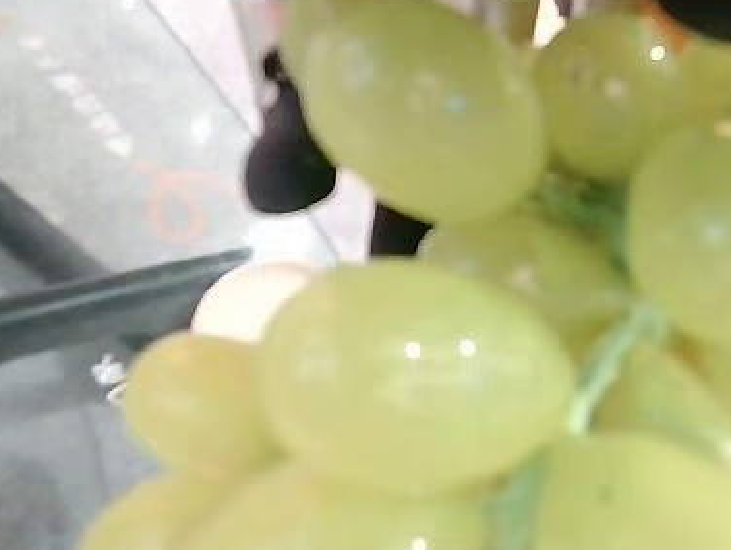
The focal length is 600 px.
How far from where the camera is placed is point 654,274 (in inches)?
3.05

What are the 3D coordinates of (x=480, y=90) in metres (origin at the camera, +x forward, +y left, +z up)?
(0.073, -0.014, 0.023)

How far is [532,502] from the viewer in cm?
7.3

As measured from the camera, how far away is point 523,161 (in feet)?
0.261

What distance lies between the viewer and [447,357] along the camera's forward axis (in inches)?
2.69

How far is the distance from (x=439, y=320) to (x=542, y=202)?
0.118ft

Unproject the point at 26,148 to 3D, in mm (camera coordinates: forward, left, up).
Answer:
(599, 312, 119)

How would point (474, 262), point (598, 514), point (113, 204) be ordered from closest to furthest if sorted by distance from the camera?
point (598, 514), point (474, 262), point (113, 204)

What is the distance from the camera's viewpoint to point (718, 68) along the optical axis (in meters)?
0.085

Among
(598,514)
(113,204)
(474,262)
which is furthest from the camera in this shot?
(113,204)

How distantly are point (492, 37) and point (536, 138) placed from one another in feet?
0.049

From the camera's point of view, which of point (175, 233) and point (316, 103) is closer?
point (316, 103)

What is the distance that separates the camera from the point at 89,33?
0.683 metres

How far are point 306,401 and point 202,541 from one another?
27mm

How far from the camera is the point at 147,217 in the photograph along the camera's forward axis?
2.061 feet

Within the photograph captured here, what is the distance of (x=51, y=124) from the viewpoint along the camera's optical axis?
2.035ft

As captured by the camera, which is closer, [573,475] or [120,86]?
[573,475]

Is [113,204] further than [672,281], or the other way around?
[113,204]

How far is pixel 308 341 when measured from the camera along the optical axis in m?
0.074

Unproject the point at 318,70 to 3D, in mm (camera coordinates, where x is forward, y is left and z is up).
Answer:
(79, 6, 27)

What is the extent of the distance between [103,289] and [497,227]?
552mm

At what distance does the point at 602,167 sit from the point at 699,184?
2.4cm

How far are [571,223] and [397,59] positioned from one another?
3.9 cm
